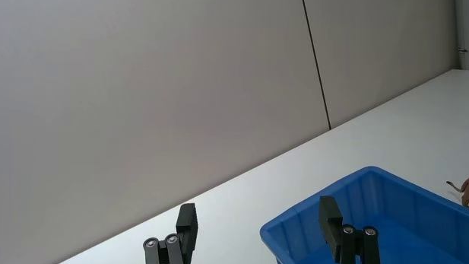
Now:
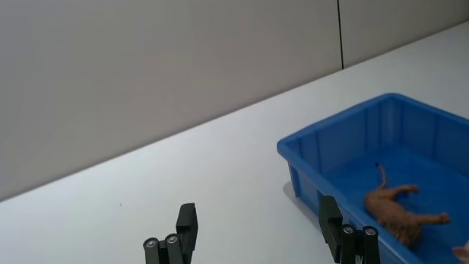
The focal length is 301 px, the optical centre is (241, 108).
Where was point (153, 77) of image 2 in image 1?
[142, 157]
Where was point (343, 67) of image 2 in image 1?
[330, 127]
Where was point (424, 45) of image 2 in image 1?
[405, 100]
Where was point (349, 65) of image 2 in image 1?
[335, 125]
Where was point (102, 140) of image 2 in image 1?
[92, 224]
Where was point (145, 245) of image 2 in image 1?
on the gripper
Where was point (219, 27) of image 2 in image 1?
[204, 103]
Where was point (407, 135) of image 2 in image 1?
[390, 208]
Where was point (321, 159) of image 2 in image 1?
[307, 240]
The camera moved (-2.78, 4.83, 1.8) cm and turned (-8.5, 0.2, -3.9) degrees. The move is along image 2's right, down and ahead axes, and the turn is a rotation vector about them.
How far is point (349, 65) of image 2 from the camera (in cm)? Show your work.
Same point in image 1: (335, 125)
Lens distortion: small
With the camera's turn undone = (335, 125) rotated by (8.5, -0.2, 3.9) degrees = (334, 87)
Parallax in y = 87 − 65 = 22 px
Pixels from centre = 87 − 108 = -21 px
Depth = (focal length × move down − pixels from centre × move ahead) ÷ parallax = (301 × 4.83 − (-21) × 1.8) ÷ 22 = (1453.83 − (-37.8)) ÷ 22 = 1491.63 ÷ 22 = 67.8 cm
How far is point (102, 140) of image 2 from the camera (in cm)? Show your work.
Same point in image 1: (92, 224)
Lens distortion: small
With the camera's turn undone = (92, 224) rotated by (8.5, -0.2, 3.9) degrees = (91, 166)
Parallax in y = 166 − 140 = 26 px
Pixels from centre = 166 − 108 = 58 px
Depth = (focal length × move down − pixels from centre × move ahead) ÷ parallax = (301 × 4.83 − 58 × 1.8) ÷ 26 = (1453.83 − 104.4) ÷ 26 = 1349.43 ÷ 26 = 51.9 cm
